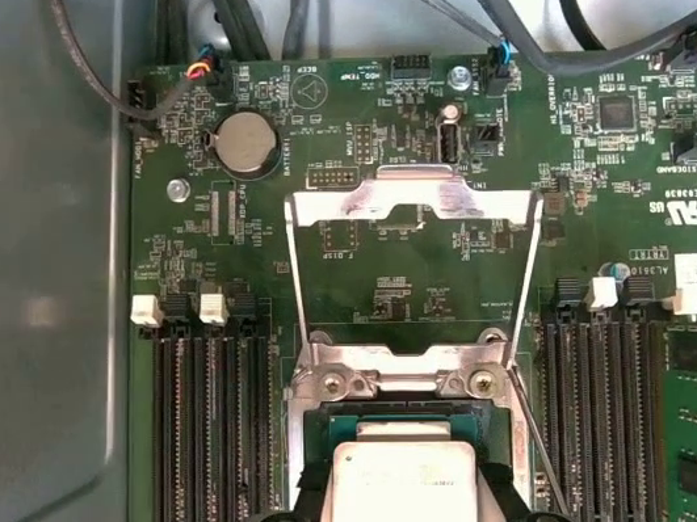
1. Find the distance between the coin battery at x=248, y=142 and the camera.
17.1 cm
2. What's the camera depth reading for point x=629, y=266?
16.4 cm
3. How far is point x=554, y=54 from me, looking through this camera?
17.0 cm
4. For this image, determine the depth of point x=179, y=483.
16.5 cm
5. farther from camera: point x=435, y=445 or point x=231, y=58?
point x=231, y=58
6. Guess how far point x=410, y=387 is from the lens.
15.8 cm
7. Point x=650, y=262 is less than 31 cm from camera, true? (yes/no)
yes
